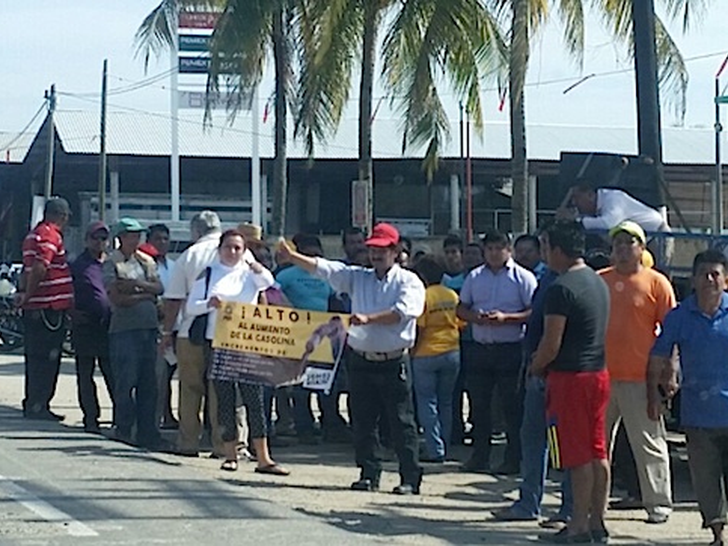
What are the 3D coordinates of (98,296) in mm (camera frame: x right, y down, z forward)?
(-2399, 211, 14574)

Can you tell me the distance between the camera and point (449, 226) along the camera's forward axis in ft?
152

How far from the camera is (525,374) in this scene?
1119 cm

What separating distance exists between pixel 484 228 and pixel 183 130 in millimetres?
9618

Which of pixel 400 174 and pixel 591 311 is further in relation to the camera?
pixel 400 174

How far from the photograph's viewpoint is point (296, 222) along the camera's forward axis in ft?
162

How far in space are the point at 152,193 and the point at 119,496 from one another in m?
39.0

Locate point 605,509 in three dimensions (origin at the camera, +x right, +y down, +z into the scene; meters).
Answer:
(1.49, 1.46, 9.86)

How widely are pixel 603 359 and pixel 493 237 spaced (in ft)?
10.7

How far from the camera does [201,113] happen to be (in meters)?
47.9

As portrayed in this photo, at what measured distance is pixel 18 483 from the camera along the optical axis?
1101 cm

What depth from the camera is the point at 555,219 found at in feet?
37.6

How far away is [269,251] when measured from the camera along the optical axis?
15430mm

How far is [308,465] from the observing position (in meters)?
13.6

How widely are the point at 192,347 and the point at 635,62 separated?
17.6 feet

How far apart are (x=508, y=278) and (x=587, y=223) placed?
2.63 ft

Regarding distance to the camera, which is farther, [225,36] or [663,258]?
[225,36]

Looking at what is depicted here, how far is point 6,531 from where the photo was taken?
30.9 ft

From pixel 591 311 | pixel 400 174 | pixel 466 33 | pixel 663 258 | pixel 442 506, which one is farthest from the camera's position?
pixel 400 174

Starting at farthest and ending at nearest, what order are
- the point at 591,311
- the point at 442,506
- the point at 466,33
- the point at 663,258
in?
1. the point at 466,33
2. the point at 663,258
3. the point at 442,506
4. the point at 591,311

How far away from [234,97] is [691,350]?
21.1 meters

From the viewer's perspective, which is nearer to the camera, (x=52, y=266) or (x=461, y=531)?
(x=461, y=531)

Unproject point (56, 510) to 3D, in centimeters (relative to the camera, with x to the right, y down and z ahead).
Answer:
(-192, 149, 1008)
